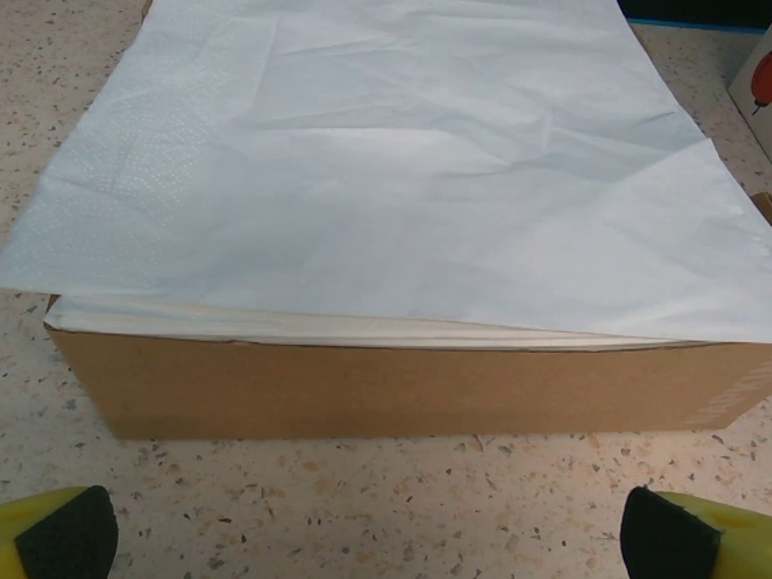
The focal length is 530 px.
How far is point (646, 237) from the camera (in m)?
0.15
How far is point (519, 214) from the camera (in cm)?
14.8
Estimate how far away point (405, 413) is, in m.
0.15
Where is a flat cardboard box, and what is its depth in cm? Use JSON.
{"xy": [402, 386], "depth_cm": 14.1}
